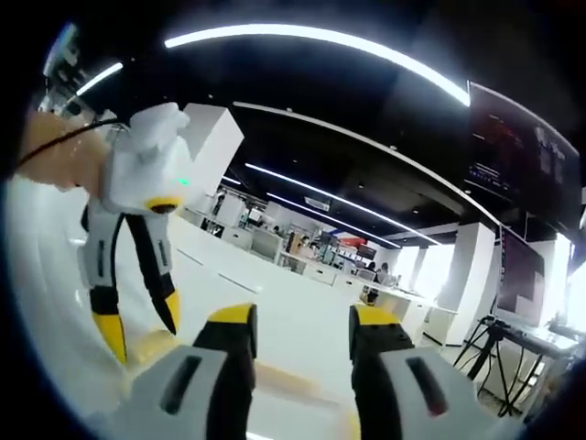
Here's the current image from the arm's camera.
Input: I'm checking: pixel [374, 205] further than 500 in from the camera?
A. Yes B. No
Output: B
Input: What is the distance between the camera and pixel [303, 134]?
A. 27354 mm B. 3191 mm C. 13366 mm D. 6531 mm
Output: B
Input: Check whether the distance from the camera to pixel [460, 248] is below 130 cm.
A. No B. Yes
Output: A
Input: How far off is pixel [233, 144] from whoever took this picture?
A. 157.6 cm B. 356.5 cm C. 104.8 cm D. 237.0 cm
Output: B
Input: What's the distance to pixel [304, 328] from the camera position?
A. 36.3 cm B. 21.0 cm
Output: A
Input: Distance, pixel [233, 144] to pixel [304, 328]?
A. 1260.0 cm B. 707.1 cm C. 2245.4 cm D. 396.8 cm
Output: D
